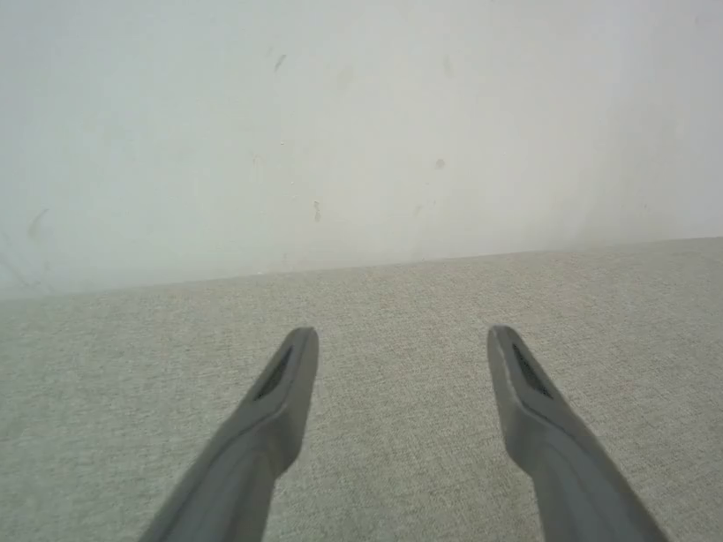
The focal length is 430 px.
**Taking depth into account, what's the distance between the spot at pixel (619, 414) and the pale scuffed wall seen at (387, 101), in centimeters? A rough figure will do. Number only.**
32

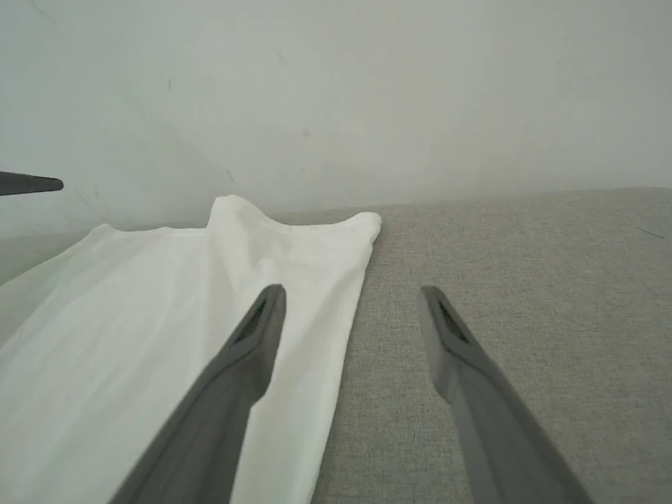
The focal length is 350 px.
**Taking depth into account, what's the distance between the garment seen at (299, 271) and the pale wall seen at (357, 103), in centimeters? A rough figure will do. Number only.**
24

